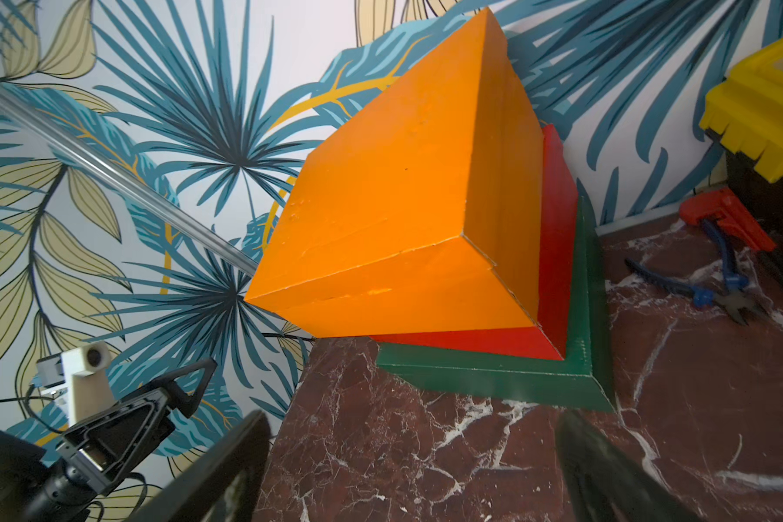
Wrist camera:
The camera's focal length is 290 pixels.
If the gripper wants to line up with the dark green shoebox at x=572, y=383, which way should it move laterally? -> right
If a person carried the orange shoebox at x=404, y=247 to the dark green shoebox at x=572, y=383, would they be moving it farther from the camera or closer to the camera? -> farther
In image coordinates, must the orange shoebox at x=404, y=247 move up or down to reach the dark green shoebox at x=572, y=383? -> down
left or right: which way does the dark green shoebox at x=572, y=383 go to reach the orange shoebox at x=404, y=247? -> left
